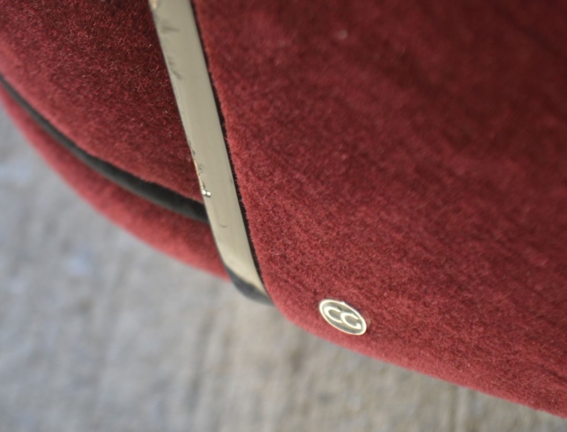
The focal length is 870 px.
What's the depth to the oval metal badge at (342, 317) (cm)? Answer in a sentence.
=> In camera coordinates, the oval metal badge at (342, 317) has a depth of 38.8 centimetres.
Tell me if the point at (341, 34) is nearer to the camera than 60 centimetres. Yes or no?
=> yes
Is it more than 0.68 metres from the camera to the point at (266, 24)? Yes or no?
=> no
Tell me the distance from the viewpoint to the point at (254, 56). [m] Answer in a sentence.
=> From where the picture was taken, the point at (254, 56) is about 0.306 metres away.
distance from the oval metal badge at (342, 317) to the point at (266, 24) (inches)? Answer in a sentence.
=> The oval metal badge at (342, 317) and the point at (266, 24) sit about 5.8 inches from each other.
